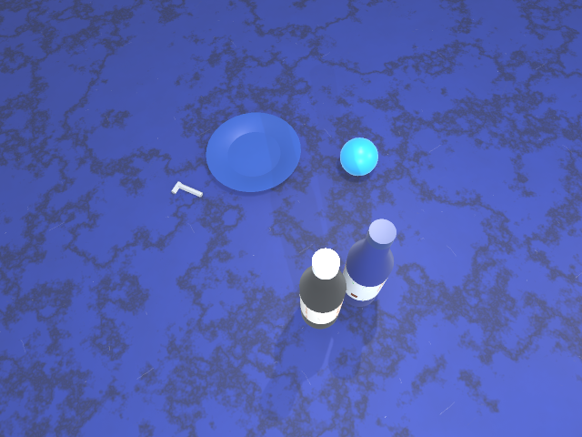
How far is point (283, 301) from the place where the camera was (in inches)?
25.70

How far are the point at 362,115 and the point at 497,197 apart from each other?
0.953 ft

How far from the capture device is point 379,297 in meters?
0.65

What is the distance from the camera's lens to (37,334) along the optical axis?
2.114 ft

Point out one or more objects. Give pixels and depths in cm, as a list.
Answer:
- bottle (369, 263): 49.6 cm
- plate (253, 152): 77.1 cm
- ball (358, 157): 69.1 cm

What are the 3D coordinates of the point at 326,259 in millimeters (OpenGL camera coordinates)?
(37, -43, -438)

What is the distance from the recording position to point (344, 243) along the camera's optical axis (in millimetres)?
691

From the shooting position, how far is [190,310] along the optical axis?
0.65m

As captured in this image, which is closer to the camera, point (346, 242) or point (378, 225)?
point (378, 225)

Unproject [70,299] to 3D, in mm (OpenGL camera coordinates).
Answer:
(-359, -132, -666)

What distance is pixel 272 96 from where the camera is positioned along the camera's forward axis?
0.83m

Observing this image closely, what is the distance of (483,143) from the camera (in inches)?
30.17

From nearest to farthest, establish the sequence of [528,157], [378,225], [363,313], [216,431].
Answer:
1. [378,225]
2. [216,431]
3. [363,313]
4. [528,157]

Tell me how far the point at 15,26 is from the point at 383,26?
2.759 ft

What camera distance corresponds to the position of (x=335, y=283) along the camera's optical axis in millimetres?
478

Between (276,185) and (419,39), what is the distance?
473mm

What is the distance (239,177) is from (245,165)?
29 millimetres

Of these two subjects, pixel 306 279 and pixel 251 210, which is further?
pixel 251 210
